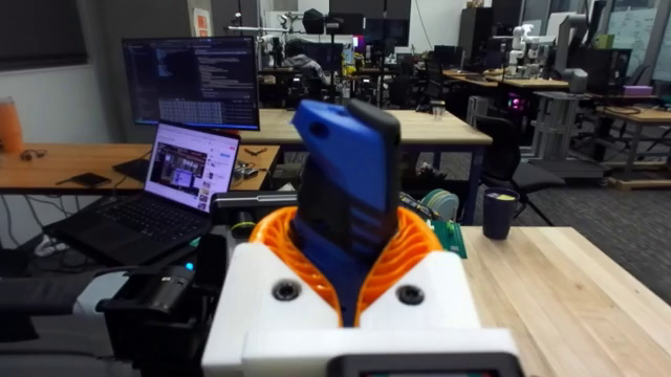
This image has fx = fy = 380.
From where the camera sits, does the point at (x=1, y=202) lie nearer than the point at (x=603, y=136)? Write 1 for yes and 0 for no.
1
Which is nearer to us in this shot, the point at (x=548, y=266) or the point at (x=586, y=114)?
the point at (x=548, y=266)
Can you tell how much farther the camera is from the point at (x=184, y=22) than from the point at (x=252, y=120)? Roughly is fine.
1.1 metres
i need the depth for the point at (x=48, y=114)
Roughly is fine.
2.4 metres
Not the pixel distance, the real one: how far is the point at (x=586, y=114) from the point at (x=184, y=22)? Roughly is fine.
4.1 metres
